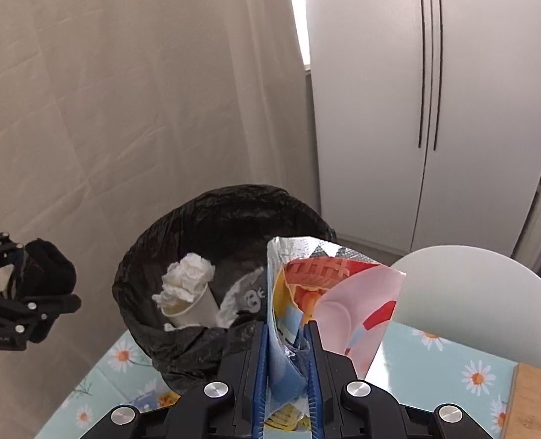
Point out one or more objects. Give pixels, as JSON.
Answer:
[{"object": "crinkled snack wrapper", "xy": [331, 303]}]

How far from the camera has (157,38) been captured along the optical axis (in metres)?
0.596

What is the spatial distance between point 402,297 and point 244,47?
81.6cm

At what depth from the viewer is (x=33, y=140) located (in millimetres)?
433

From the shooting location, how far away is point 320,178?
1.480 meters

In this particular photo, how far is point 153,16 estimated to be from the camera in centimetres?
56.3

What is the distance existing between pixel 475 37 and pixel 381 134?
1.886ft

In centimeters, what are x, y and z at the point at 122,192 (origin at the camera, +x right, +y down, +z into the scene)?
(-33.5, -6.9, 63.5)

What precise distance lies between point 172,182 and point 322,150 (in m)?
0.822

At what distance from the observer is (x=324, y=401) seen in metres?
0.067

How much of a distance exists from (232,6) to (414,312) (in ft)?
2.962

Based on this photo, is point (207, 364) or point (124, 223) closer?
point (207, 364)

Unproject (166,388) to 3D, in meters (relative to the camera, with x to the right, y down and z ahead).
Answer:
(-0.152, 0.237, 0.371)

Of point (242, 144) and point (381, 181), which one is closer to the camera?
point (242, 144)

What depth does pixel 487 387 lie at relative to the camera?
286mm

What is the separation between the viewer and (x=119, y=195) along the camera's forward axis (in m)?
0.629

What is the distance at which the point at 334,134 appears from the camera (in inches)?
50.94

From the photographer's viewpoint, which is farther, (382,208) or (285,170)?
(382,208)
